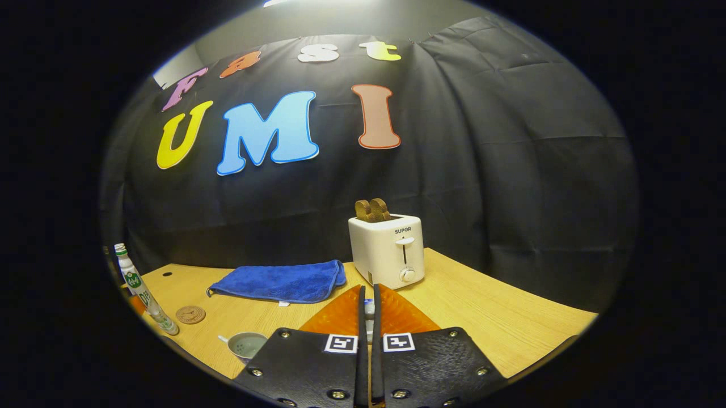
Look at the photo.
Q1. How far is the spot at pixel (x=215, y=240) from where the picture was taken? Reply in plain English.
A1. Roughly 46 cm.

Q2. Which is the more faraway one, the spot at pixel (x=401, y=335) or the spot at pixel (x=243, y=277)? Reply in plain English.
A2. The spot at pixel (x=243, y=277) is farther.

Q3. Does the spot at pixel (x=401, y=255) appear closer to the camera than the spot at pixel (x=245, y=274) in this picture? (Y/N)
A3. Y.

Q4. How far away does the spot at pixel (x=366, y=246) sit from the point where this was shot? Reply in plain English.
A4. I'd estimate 36 cm.

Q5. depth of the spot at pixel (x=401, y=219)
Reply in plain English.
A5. The depth is 36 cm.

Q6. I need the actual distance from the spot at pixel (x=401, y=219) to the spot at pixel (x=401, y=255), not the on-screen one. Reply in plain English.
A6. Straight line: 8 cm.

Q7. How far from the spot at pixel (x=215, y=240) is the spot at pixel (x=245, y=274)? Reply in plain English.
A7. Around 21 cm.

